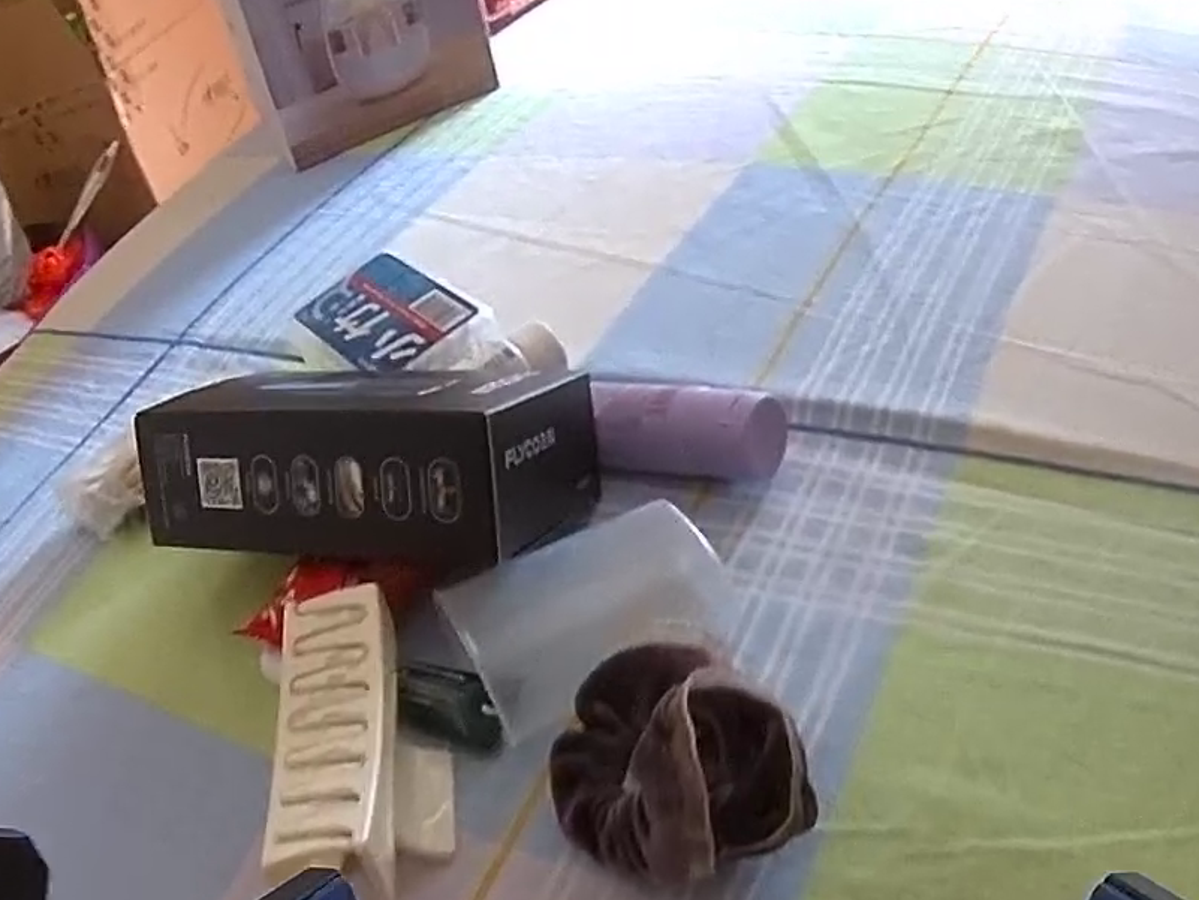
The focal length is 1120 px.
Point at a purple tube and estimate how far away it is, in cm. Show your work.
Pixel: (699, 432)
Opposite edges: (684, 480), (692, 383)
Size in the image = sqrt((692 - 684)^2 + (480 - 383)^2) = 97 px
Actual size: about 3.1 cm
Distance = focal length * actual size / size in the image = 1120 * 3.1 / 97 = 35.8 cm
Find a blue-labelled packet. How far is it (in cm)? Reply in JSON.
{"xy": [377, 313], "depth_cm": 40.4}
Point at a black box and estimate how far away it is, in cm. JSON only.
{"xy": [368, 470], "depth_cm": 29.5}
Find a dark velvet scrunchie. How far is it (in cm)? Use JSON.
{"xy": [680, 767], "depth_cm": 23.4}
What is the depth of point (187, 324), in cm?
48.2
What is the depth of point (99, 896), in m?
0.279
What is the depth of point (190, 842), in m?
0.289
